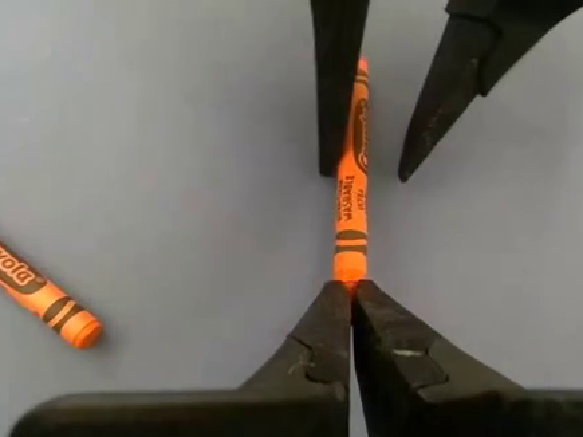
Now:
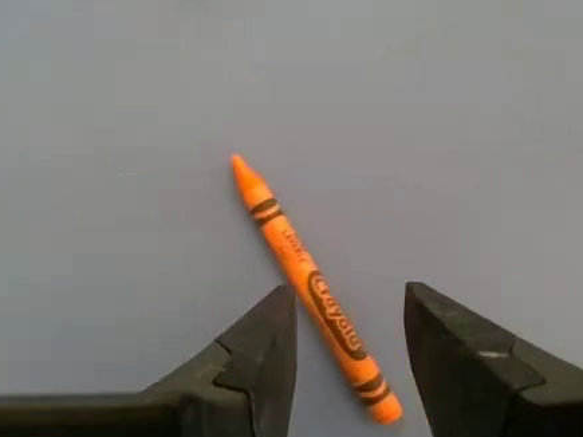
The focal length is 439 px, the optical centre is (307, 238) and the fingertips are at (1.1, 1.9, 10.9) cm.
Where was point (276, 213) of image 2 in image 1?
out of view
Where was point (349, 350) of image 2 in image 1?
[16, 286]
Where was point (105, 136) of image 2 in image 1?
out of view
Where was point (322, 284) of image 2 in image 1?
out of view
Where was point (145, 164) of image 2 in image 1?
out of view
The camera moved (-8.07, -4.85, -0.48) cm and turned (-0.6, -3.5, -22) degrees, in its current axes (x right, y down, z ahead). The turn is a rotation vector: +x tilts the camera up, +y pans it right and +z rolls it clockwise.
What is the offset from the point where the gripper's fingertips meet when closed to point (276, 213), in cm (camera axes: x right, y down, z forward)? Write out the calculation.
In image 1: out of view, so can't triangulate
Depth: about 13.2 cm
Right of the camera = (x - centre x) * depth / focal length = (276 - 307) * 13.2 / 439 = -0.9 cm
Down from the camera = (y - centre y) * depth / focal length = (213 - 238) * 13.2 / 439 = -0.8 cm
From the fingertips = (right, down, depth) - fingertips = (-0.9, -0.8, 13.2) - (1.1, 1.9, 10.9) = (-2.0, -2.7, 2.3) cm
Between the fingers? no
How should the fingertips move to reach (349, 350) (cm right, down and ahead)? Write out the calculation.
In image 1: (16, 286)
Lens distortion: small
With the camera's turn undone = (16, 286) rotated by (0.6, 3.5, 22) degrees = (56, 176)
Disparity in x = 56 - 349 = -293 px
Pixels from centre = 56 - 307 = -251 px
Depth = (focal length * move right - pixels from centre * move ahead) / disparity = (439 * (-8.07) - (-251) * (-0.48)) / (-293) = (-3542.73 - 120.48) / (-293) = -3663.21 / (-293) = 12.5 cm
Right of the camera = (x - centre x) * depth / focal length = (349 - 307) * 12.5 / 439 = 1.2 cm
Down from the camera = (y - centre y) * depth / focal length = (350 - 238) * 12.5 / 439 = 3.2 cm
From the fingertips = (right, down, depth) - fingertips = (1.2, 3.2, 12.5) - (1.1, 1.9, 10.9) = (0.1, 1.3, 1.6) cm
Between the fingers? no
